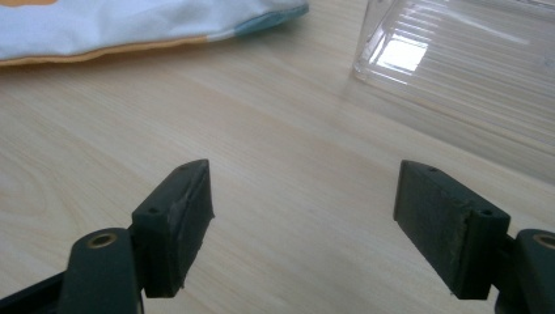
distance camera to the point at (487, 66): 21.4 centimetres
the point at (309, 241) z-depth: 15.3 centimetres
nearest pick (the point at (136, 43), the point at (532, 178)): the point at (532, 178)
